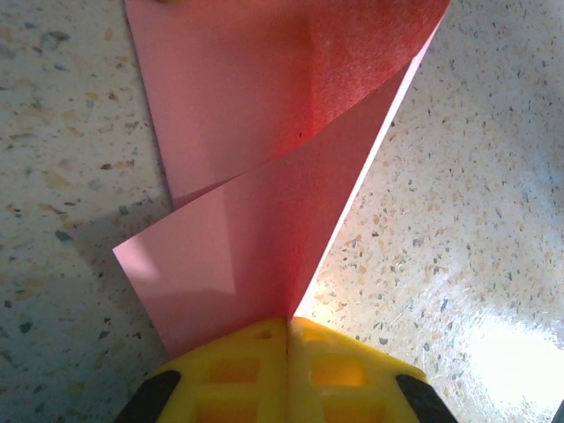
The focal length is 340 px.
[request] Can you tell how far pixel (515,152) is from the camera?
[reply] 165 millimeters
[request] Taking 200 millimeters as the threshold, is pixel (112,347) beyond it from the camera? True or false?
[reply] false
[request] Next, the distance between pixel (245,245) and pixel (515,152).
[reply] 150 millimeters
[request] Measure the straight-line distance from pixel (443,24) to pixel (169,162).
[reply] 129 millimeters
